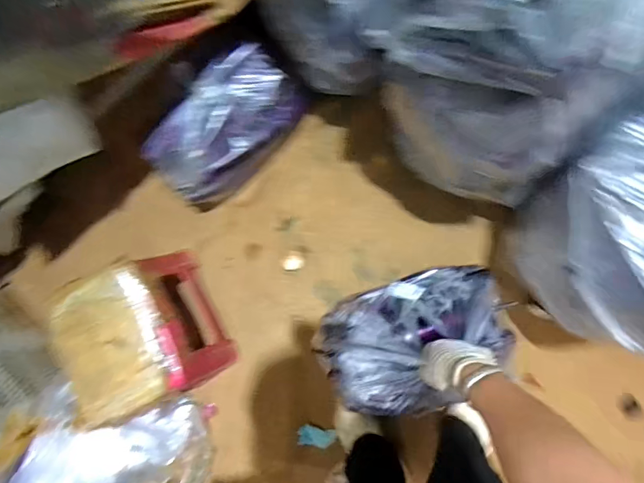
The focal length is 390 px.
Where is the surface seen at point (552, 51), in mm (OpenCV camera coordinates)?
(221, -183, 380)

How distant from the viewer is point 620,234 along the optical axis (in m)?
0.571

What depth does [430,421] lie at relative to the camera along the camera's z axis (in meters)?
0.950

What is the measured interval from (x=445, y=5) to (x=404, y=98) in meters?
0.239

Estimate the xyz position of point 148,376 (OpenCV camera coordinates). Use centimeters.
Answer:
(-34.6, 26.7, 78.3)

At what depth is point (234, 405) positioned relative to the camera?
1.034m

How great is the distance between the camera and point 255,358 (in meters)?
1.035

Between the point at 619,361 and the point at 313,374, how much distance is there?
70.8 cm

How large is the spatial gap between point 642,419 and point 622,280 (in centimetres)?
56.1

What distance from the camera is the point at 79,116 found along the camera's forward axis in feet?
2.675

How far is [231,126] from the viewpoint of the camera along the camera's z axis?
90.8cm

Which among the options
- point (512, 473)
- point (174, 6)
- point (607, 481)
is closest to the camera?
point (607, 481)

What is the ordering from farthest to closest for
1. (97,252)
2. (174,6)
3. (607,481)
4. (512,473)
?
(97,252) > (174,6) > (512,473) > (607,481)

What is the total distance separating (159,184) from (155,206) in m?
0.058

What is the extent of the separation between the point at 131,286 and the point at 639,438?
1.176m

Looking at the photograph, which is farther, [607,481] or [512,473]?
[512,473]

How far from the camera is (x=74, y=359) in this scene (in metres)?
0.808

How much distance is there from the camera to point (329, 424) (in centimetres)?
99.4

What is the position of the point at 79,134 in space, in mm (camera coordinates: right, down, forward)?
(-508, -224, 826)

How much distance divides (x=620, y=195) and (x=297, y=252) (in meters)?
0.685

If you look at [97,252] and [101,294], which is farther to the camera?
[97,252]

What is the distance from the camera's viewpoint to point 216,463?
1.014 meters

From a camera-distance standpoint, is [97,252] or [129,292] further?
[97,252]
